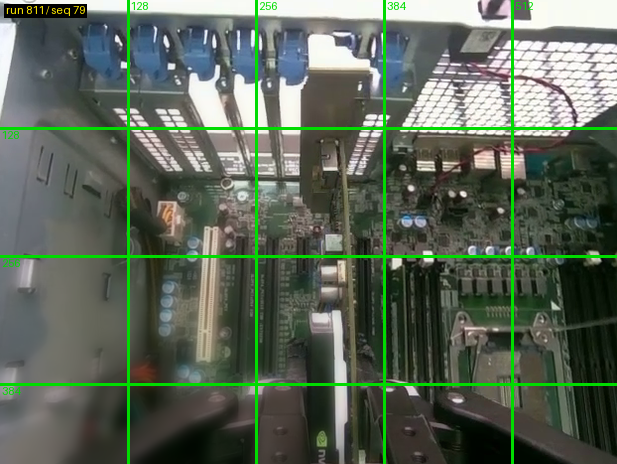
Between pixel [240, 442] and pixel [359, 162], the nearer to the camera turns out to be pixel [240, 442].
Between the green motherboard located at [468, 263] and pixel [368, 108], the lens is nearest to pixel [368, 108].
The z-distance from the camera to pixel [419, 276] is 26.3 cm.
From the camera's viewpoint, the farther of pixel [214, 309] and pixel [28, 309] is pixel [214, 309].
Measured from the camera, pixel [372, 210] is 27.8 cm away.
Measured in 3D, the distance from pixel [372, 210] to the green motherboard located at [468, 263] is 7.6 cm.
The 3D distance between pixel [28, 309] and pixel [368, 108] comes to 16.4 cm.
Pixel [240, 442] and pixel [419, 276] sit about 19.4 cm from each other.
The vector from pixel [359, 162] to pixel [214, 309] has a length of 13.2 cm.
